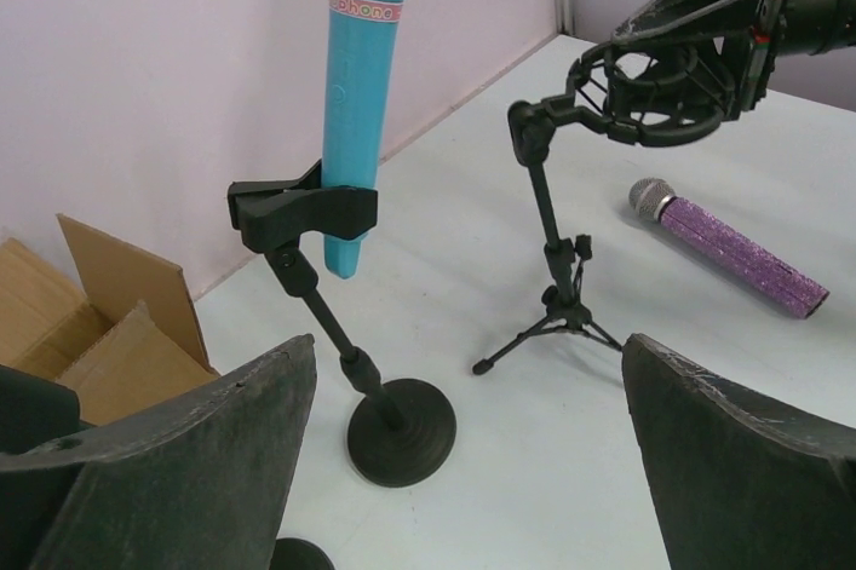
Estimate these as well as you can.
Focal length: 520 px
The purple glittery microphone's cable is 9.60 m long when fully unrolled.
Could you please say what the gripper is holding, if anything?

Nothing; its jaws are open.

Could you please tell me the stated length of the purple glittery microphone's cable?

9.60 m

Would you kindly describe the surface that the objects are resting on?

They are resting on a plain white surface next to a pale wall.

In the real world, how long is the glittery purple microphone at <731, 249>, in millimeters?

234 mm

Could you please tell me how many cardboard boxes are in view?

There is one cardboard box in view.

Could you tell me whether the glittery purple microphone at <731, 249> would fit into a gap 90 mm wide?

yes

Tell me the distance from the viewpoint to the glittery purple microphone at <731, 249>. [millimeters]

556 mm

